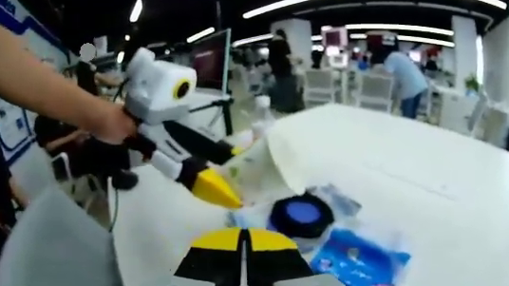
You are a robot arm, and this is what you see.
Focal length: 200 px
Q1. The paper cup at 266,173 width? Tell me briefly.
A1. Looks like 0.067 metres.

